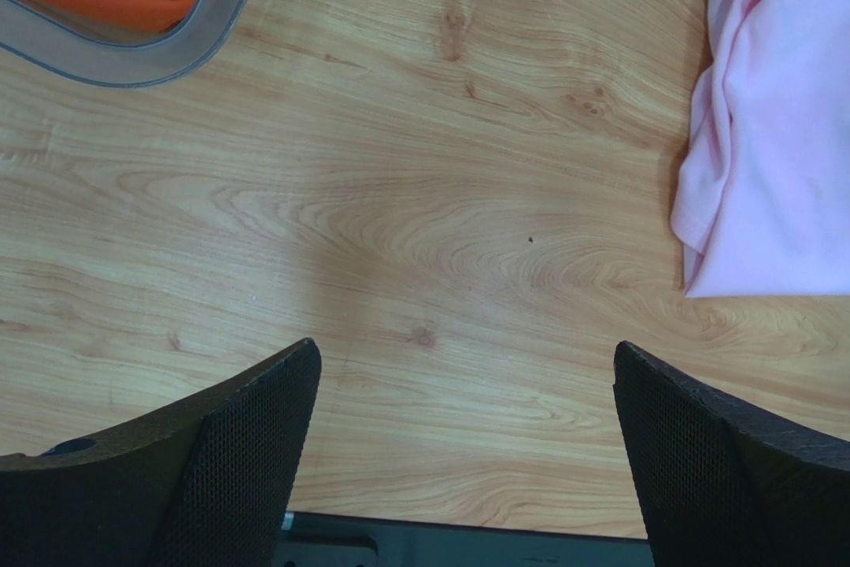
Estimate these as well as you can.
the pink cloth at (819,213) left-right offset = 235 mm right
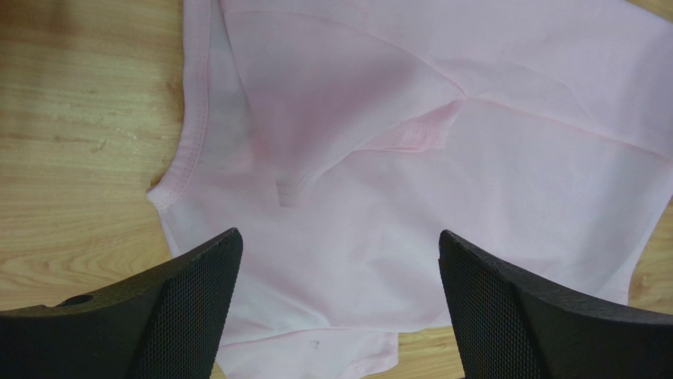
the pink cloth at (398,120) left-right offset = 43 mm right
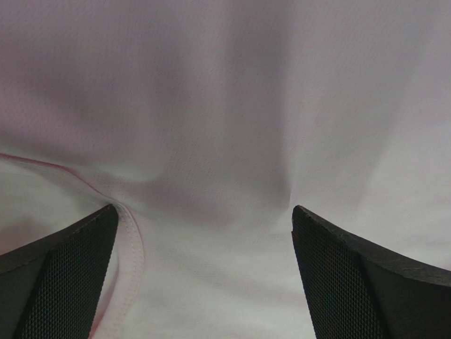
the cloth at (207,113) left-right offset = 2 mm right
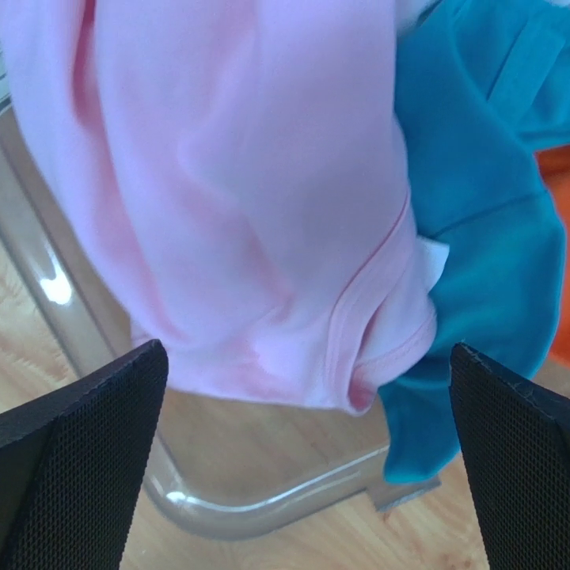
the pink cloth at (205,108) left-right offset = 31 mm left
